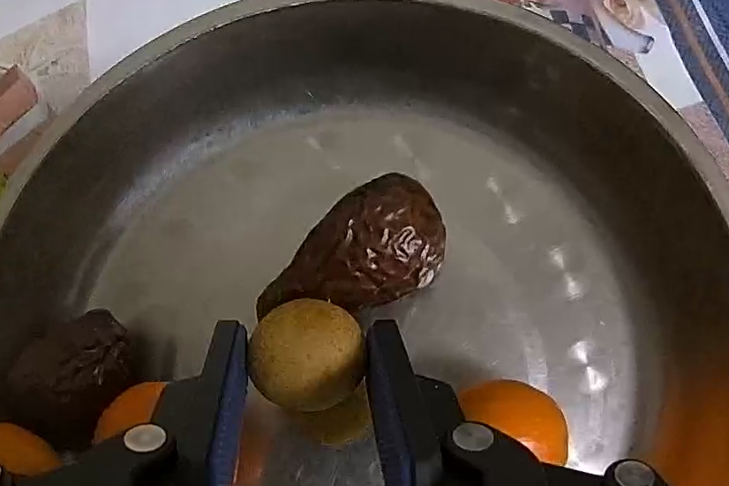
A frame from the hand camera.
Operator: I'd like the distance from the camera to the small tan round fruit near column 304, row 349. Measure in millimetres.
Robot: 108mm
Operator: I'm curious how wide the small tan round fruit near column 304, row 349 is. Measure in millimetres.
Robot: 25mm
